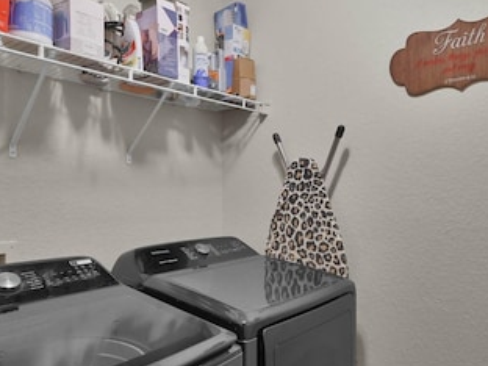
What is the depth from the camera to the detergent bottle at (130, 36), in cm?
180.8
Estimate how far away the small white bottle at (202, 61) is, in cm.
214.1
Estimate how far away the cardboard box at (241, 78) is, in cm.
233.4
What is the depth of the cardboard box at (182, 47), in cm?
200.0
